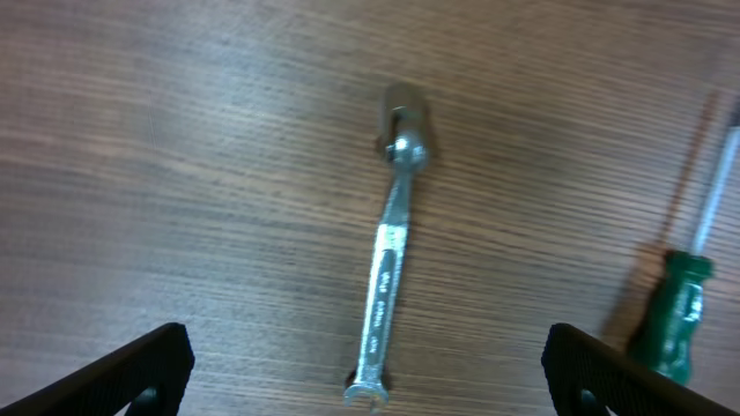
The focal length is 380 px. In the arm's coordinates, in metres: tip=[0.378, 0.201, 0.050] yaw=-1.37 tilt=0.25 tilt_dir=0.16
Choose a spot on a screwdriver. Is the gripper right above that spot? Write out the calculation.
Screwdriver: pixel (659, 348)
Spot straight below the gripper: (366, 271)
Offset right in the picture ≈ 0.121 m
Offset up in the picture ≈ -0.035 m
Picture right, in the arm's axes = (cos(yaw), sin(yaw)) = (cos(-1.37), sin(-1.37)) = (0.199, -0.980)
Picture up, in the arm's axes = (-sin(yaw), cos(yaw)) = (0.980, 0.199)
Move = offset right × picture right + offset up × picture up = 0.121 × (0.199, -0.980) + (-0.035) × (0.980, 0.199) = (-0.010, -0.126) m
Goal = tip + move = (0.378, 0.201) + (-0.010, -0.126) = (0.368, 0.075) m
Length of the move = √((-0.010)² + (-0.126)²) = 0.126 m
Lined up (within 0.02 m)? 0.126 ≥ 0.02, so no
